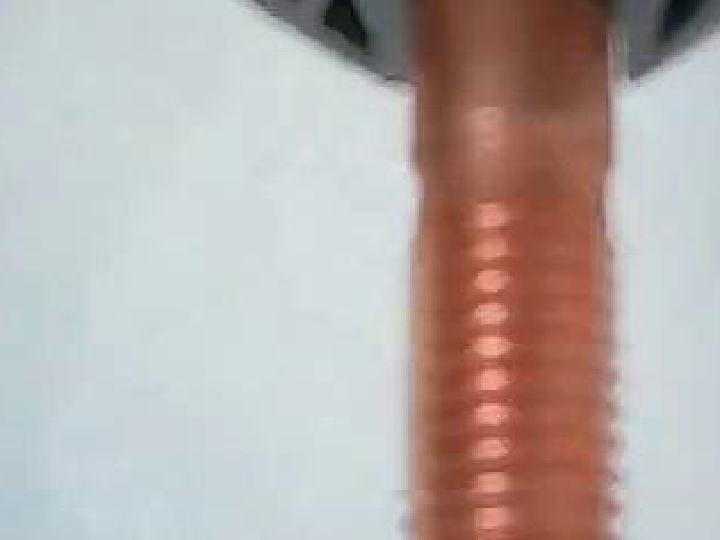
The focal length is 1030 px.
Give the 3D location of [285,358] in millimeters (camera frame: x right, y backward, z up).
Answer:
(-13, -188, -16)

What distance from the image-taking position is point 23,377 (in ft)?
0.59

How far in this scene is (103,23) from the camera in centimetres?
15.3

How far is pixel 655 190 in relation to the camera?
18.4 cm

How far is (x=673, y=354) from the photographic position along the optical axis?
0.20 metres

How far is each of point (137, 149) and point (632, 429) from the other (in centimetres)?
11.1

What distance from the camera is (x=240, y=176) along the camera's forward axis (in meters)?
0.17

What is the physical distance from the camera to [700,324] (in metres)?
0.20

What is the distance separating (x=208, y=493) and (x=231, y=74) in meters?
0.09

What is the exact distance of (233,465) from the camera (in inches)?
7.82

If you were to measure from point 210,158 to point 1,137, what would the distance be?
0.111 feet

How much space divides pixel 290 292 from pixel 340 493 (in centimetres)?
4.8

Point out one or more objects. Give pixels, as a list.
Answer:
- copper bolt [511, 408]

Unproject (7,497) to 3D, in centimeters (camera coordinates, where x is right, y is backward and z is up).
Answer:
(-6.8, -19.4, -4.4)

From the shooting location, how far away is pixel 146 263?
17.4cm
